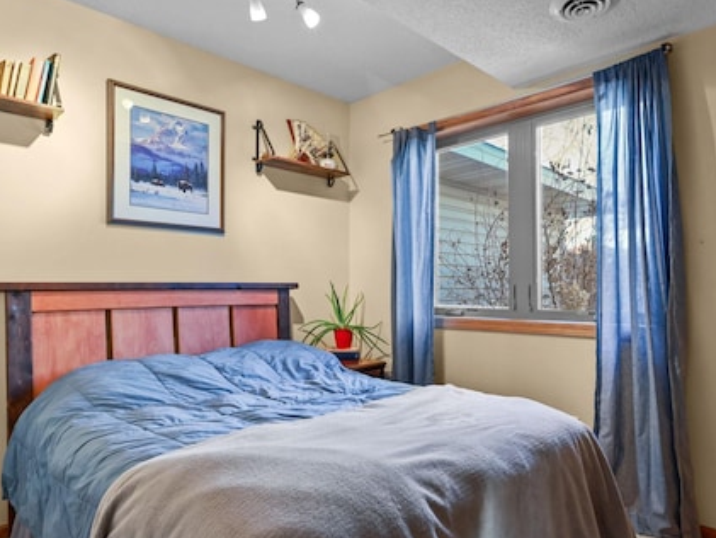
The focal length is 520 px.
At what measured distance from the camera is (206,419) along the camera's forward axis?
77.8 inches

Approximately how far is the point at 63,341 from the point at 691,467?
2977 millimetres

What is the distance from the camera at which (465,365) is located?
3.22 meters

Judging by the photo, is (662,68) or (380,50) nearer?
(662,68)

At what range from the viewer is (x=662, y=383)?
2.19 m

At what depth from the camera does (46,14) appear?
2.76 m

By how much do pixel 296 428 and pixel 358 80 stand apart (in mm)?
2646

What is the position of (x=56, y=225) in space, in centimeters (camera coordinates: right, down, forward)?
(-148, -21, 277)

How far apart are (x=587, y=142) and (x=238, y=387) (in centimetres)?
223

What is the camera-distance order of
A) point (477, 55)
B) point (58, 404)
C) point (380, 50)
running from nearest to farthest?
point (58, 404), point (477, 55), point (380, 50)

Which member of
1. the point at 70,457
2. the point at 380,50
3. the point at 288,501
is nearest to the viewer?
the point at 288,501

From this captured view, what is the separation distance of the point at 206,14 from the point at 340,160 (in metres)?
1.36

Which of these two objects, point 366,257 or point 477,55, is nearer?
point 477,55

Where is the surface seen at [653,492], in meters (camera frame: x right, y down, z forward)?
(1.32, 1.00, 2.18)

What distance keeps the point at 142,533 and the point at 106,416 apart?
89 cm

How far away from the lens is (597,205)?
253 centimetres

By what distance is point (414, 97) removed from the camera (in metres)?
3.60

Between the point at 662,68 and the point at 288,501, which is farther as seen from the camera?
the point at 662,68

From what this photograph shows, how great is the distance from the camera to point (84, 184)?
286 cm

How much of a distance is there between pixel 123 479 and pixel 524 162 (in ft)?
8.41

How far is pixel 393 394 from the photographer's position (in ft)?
7.53

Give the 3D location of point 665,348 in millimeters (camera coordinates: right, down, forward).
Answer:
(1388, 356, 2223)

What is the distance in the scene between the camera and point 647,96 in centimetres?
235
